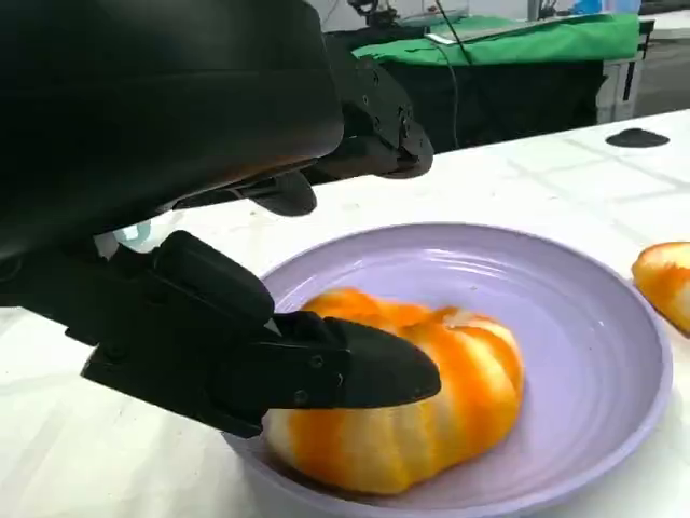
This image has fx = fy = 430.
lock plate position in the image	no lock plate in this image
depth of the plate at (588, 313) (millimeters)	202
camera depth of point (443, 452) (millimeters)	136
